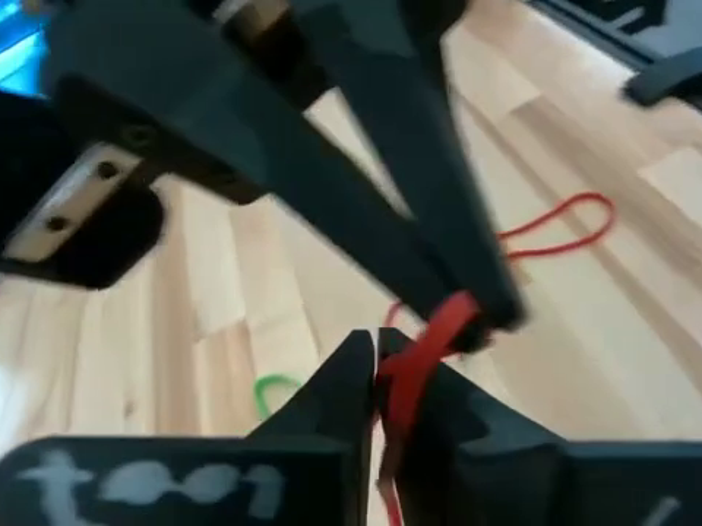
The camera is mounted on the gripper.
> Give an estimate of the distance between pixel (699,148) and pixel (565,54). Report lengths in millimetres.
Around 138 mm, point to point.
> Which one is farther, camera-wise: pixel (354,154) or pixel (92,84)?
Pixel (354,154) is the farther one.
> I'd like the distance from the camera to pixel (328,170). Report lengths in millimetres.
Pixel (328,170) sits about 67 mm away.
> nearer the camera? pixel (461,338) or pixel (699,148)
Pixel (461,338) is closer.
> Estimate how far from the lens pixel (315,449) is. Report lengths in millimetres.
36 mm or so.
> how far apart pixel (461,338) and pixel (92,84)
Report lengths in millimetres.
It's about 70 mm.
